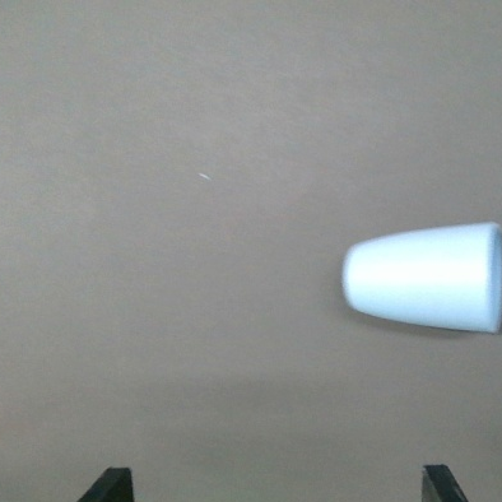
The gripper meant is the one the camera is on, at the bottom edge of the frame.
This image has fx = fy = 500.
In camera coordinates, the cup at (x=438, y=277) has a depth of 330 millimeters.
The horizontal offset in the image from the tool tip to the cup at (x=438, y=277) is 95 millimeters right.
